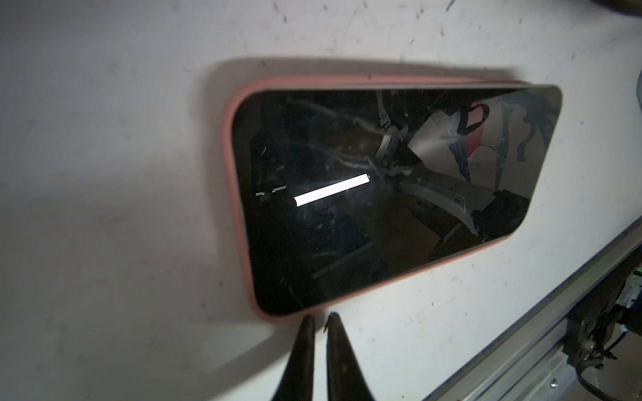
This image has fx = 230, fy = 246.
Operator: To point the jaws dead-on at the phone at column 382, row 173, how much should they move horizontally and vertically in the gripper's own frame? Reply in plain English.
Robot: Move the gripper 23 millimeters to the right and 58 millimeters up.
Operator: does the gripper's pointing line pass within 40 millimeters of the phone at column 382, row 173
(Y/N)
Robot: N
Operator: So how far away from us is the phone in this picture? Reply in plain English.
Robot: 80 millimeters from the camera.
